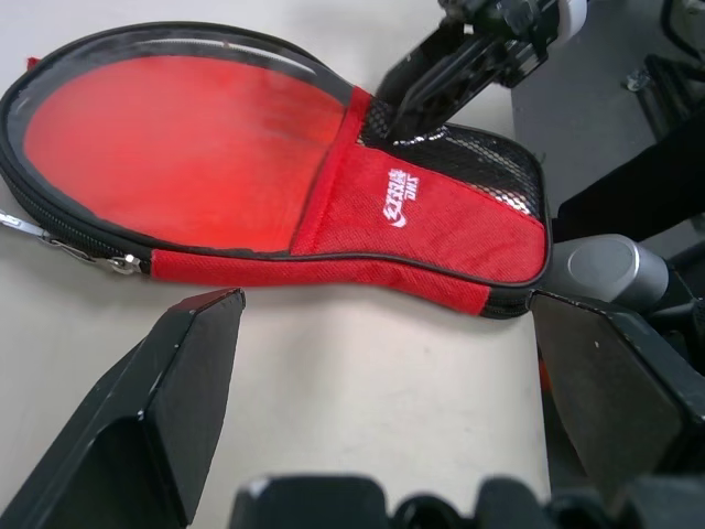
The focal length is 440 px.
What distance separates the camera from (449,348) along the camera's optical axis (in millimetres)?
208

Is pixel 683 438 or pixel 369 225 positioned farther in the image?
pixel 369 225

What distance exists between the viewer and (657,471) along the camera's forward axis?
2.49 inches

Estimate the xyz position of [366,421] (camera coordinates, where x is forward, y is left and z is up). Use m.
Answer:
(0.184, -0.005, -0.065)

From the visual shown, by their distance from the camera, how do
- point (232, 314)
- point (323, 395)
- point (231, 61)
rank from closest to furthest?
1. point (232, 314)
2. point (323, 395)
3. point (231, 61)

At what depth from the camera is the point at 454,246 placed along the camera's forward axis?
0.211m

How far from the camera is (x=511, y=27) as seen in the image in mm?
208

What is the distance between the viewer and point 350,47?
32.4cm

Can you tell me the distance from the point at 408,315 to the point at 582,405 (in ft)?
0.434

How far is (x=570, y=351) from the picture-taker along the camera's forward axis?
0.284 ft

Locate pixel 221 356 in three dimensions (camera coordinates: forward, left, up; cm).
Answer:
(8.7, 2.6, -1.8)

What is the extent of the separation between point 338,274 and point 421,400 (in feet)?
0.220

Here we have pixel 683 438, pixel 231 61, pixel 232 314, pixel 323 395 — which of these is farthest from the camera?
pixel 231 61

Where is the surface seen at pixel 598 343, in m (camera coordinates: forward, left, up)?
(0.077, -0.044, -0.014)

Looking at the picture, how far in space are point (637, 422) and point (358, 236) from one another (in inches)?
5.76

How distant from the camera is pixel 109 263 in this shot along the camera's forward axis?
18.5 cm

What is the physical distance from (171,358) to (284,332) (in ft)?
0.433

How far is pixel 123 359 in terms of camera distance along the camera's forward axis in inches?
2.62

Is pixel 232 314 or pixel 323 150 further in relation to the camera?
pixel 323 150

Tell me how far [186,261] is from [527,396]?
0.539ft

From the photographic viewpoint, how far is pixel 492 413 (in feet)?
0.646

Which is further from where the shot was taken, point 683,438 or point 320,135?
point 320,135

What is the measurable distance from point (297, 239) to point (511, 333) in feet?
0.385
